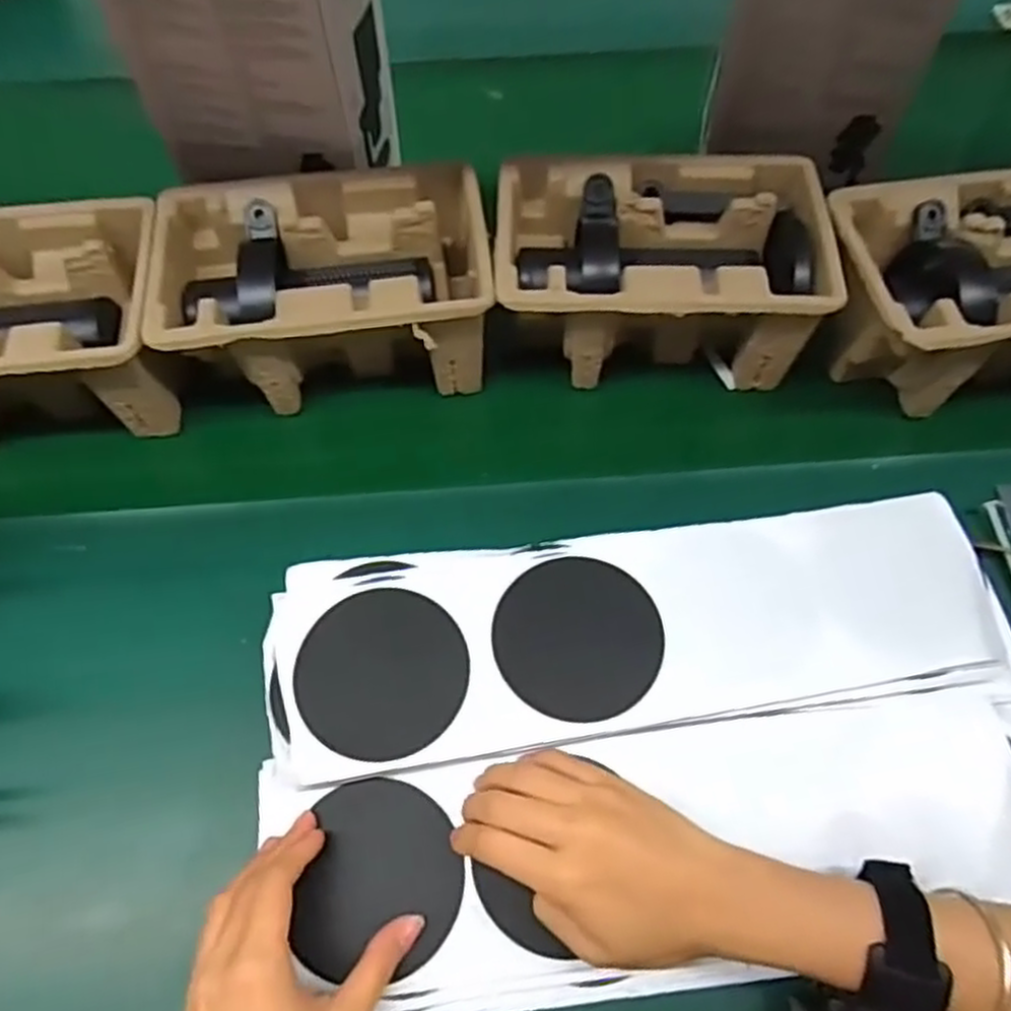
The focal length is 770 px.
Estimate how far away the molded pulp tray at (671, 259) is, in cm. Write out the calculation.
Opposite edges: (494, 277), (844, 277)
Physical size ≈ 25.7 cm
Size in the image = 844 - 494 = 350 px
Depth = focal length × physical size / size in the image = 770 × 25.7 / 350 = 56.5 cm
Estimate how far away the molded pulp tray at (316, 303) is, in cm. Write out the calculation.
Opposite edges: (145, 288), (494, 288)
Physical size ≈ 25.4 cm
Size in the image = 494 - 145 = 349 px
Depth = focal length × physical size / size in the image = 770 × 25.4 / 349 = 56.0 cm
